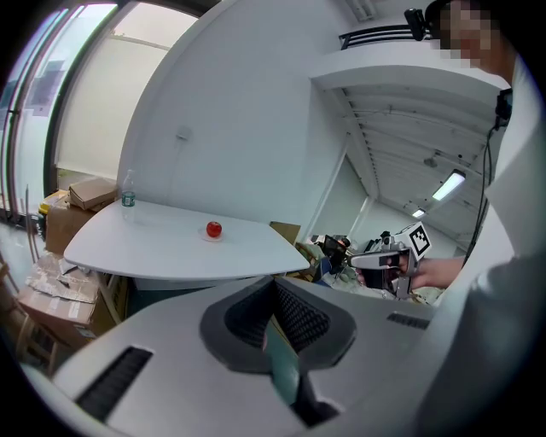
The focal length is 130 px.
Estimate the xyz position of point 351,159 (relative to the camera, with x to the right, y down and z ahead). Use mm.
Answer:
(1742, -1310, 2502)

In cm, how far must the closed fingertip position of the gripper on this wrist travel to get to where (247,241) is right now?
64.4

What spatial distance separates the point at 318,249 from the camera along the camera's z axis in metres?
1.755

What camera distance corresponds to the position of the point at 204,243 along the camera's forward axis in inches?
21.56

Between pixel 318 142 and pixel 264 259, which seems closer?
pixel 264 259

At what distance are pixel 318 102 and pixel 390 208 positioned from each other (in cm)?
560.8

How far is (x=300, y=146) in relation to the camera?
127.4cm

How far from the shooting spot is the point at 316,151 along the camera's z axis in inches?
57.82

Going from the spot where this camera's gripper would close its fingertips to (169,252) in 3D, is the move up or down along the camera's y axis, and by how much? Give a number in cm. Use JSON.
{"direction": "down", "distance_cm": 7.9}

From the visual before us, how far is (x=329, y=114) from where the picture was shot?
133.2 cm

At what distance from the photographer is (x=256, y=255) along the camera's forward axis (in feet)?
2.081

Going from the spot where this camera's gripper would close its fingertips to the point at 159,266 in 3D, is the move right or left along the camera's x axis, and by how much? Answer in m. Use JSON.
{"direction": "left", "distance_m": 0.384}

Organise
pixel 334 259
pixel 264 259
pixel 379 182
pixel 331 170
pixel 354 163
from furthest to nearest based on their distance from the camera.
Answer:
pixel 379 182 → pixel 354 163 → pixel 334 259 → pixel 331 170 → pixel 264 259

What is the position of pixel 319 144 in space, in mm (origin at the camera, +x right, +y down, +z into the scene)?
(578, -917, 1449)

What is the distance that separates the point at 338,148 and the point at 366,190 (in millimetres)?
3804

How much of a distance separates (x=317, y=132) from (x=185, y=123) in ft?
4.516

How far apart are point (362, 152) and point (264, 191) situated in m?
2.306

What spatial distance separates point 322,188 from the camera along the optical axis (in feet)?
6.241

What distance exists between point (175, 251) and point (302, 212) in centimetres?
160.9

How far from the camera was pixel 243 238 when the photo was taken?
74.3 cm

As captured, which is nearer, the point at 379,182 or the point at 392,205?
the point at 379,182

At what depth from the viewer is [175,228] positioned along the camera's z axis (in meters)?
0.543

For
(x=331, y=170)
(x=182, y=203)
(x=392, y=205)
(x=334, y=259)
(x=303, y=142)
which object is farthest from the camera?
(x=392, y=205)

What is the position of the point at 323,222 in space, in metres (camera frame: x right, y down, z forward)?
(1.132, 0.117, 2.796)

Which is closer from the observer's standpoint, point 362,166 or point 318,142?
point 318,142

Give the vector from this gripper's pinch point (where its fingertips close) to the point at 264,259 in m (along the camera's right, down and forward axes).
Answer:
(-0.057, 0.159, 0.523)

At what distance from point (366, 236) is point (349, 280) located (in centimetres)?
325.3
